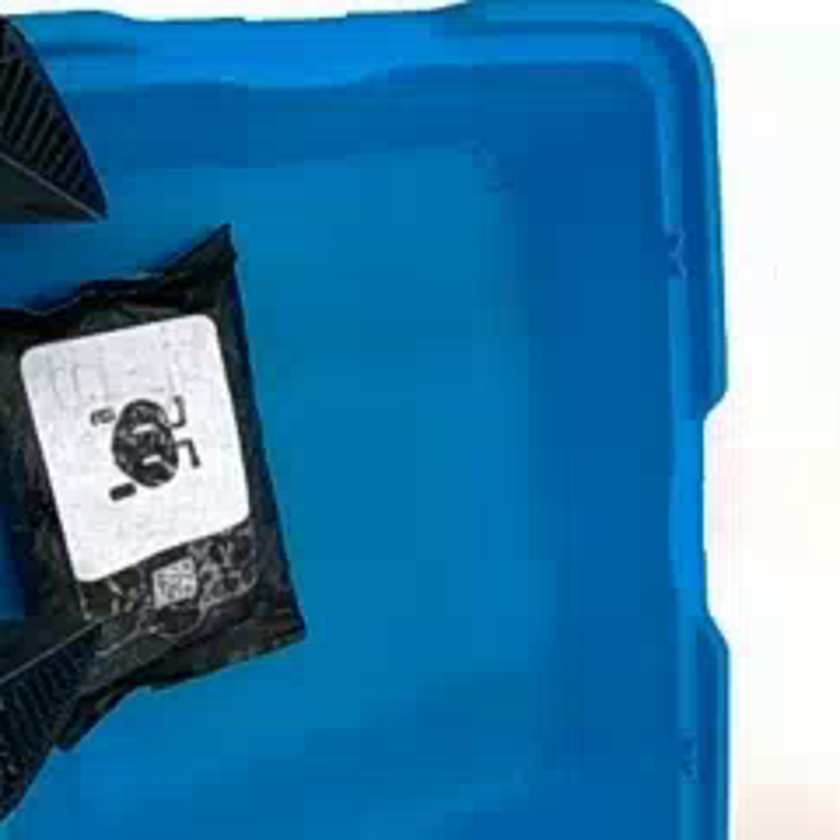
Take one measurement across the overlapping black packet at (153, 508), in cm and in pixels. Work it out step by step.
Actual size ≈ 12.0 cm
Opposite edges: (80, 287), (206, 669)
Size in pixels = √((206 - 80)² + (669 - 287)²) = 402 px
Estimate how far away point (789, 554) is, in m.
0.373
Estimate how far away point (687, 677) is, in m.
0.266
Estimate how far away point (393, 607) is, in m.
0.293
